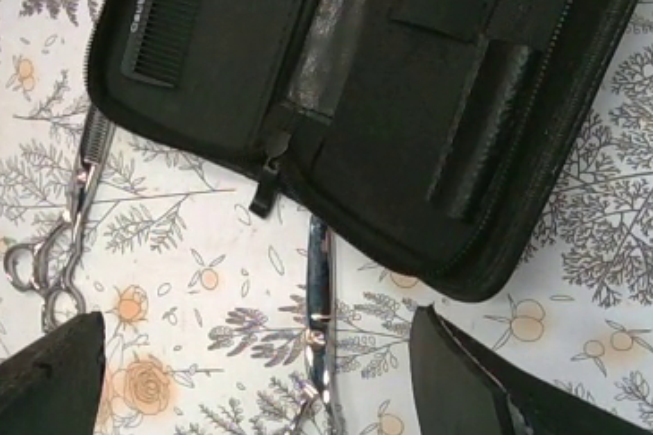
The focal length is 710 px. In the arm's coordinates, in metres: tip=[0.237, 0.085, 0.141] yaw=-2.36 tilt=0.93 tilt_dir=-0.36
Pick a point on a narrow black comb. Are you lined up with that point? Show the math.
Narrow black comb: at (169, 4)
Going straight down, the gripper lands at: (392, 284)
Error right in the image ~ -0.109 m
Error up in the image ~ 0.108 m
Image right, in the arm's axes = (cos(yaw), sin(yaw)) = (cos(-2.36), sin(-2.36)) = (-0.710, -0.704)
Image up, in the arm's axes = (-sin(yaw), cos(yaw)) = (0.704, -0.710)
Move = error right * image right + error up * image up = -0.109 * (-0.710, -0.704) + 0.108 * (0.704, -0.710) = (0.153, 0.000) m
Goal = tip + move = (0.237, 0.085) + (0.153, 0.000) = (0.390, 0.085) m
Length of the move = sqrt(0.153**2 + 0.000**2) = 0.153 m
Lined up (within 0.02 m)? 0.153 >= 0.02, so no
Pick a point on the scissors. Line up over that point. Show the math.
Scissors: at (31, 272)
Going straight down, the gripper lands at: (392, 284)
Error right in the image ~ -0.210 m
Error up in the image ~ -0.011 m
Image right, in the arm's axes = (cos(yaw), sin(yaw)) = (cos(-2.36), sin(-2.36)) = (-0.710, -0.704)
Image up, in the arm's axes = (-sin(yaw), cos(yaw)) = (0.704, -0.710)
Move = error right * image right + error up * image up = -0.210 * (-0.710, -0.704) + (-0.011) * (0.704, -0.710) = (0.141, 0.156) m
Goal = tip + move = (0.237, 0.085) + (0.141, 0.156) = (0.378, 0.241) m
Length of the move = sqrt(0.141**2 + 0.156**2) = 0.210 m
Lined up before the move (within 0.02 m)? 0.210 >= 0.02, so no
